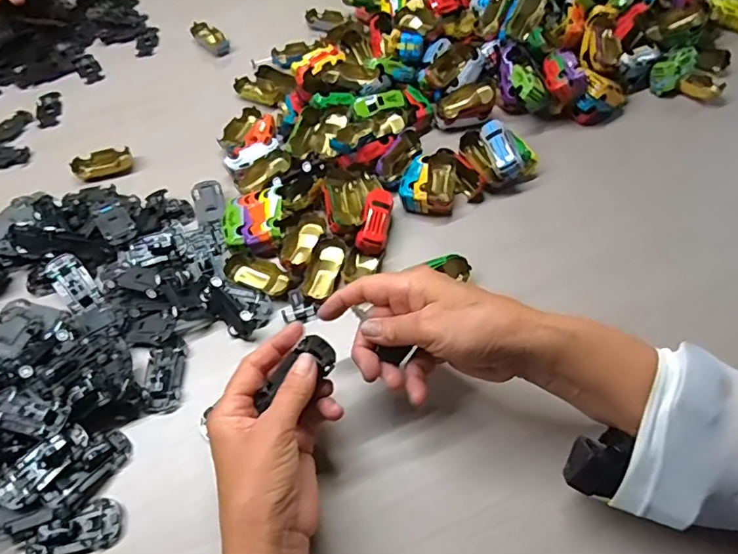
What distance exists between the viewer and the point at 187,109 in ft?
2.015

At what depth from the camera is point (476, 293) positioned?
32.0 cm

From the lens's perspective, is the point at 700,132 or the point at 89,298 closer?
the point at 89,298

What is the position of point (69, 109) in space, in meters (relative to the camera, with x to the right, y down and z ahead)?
(-0.379, -0.211, 0.616)

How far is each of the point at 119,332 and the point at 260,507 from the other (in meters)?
0.233

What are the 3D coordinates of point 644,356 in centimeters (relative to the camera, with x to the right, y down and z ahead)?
(17.1, 5.0, 31.4)

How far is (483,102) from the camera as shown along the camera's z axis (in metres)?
0.555

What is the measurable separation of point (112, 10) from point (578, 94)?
2.158 ft

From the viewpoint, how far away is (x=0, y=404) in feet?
1.224

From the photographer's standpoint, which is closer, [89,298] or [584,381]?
[584,381]

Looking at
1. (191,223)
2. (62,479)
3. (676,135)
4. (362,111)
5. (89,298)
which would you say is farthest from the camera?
(676,135)

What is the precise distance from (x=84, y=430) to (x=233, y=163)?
290mm

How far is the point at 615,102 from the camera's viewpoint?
55.5cm

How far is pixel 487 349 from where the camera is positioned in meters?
0.310

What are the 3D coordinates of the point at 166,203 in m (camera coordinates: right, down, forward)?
(-0.209, -0.076, 0.506)

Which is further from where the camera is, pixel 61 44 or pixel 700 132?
pixel 61 44

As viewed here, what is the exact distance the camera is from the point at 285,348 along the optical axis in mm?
349

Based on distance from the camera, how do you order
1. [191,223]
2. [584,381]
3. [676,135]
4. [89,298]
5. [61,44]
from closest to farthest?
[584,381] → [89,298] → [191,223] → [676,135] → [61,44]

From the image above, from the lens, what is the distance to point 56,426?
14.45 inches

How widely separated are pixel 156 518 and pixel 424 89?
506 millimetres

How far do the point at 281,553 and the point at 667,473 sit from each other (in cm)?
23.3

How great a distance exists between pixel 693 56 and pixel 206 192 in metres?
0.567

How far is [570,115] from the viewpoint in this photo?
1.858 feet
